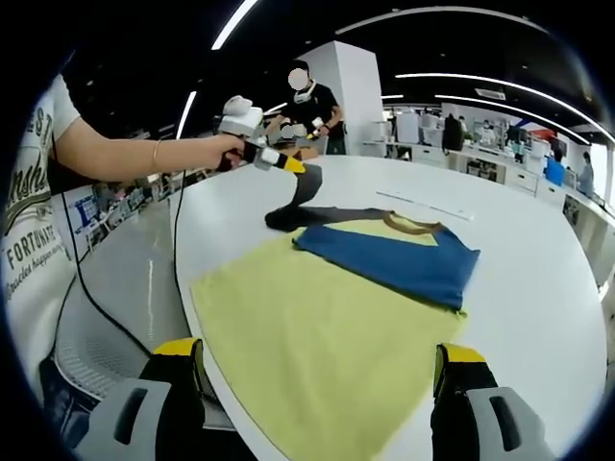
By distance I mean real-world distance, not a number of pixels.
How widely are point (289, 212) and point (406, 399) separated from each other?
466 millimetres

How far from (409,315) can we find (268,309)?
6.99 inches

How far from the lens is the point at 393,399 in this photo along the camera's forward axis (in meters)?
0.136

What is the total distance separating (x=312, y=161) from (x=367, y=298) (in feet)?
3.763

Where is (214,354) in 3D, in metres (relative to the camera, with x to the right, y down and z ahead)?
(-0.124, 0.130, 0.203)

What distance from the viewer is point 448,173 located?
73.5 centimetres

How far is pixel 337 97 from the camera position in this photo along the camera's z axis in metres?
2.445

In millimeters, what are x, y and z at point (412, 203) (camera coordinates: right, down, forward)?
(261, -123, 498)

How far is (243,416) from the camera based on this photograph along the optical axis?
13.9cm

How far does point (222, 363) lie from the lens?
0.193 meters

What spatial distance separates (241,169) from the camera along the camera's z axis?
1.466 metres

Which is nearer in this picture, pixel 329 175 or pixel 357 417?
pixel 357 417

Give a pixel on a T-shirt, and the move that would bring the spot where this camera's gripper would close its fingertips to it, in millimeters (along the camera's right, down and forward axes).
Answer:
(336,317), offset (13, 25, 100)

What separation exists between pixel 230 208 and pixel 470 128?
6.269 meters

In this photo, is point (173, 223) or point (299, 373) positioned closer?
point (299, 373)

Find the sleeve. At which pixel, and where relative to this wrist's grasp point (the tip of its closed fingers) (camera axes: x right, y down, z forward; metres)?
(307, 184), offset (-0.029, -0.184, 0.270)

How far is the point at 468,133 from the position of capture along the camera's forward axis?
11.584ft

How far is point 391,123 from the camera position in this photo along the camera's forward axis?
2175 millimetres
